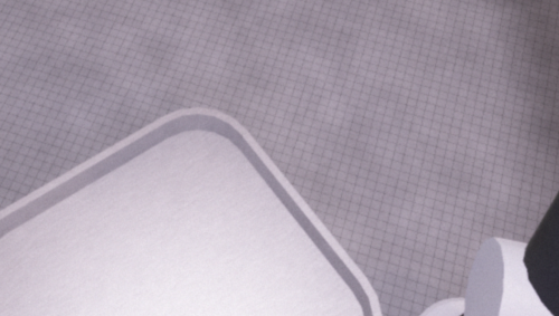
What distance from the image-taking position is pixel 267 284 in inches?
26.46

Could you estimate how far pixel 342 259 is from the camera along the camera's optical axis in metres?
0.654

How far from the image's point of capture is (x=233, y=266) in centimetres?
67.6

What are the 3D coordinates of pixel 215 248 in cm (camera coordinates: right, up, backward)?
(-6.2, -8.7, -68.3)

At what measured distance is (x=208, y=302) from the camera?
25.94 inches

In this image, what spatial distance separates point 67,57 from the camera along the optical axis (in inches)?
30.35

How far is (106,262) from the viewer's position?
666mm

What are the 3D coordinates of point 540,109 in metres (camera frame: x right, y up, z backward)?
(0.278, 0.052, -0.792)

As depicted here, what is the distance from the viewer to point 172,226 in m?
0.689

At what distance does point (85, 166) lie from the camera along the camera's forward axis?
672 mm

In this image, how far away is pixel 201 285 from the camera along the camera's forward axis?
2.183ft
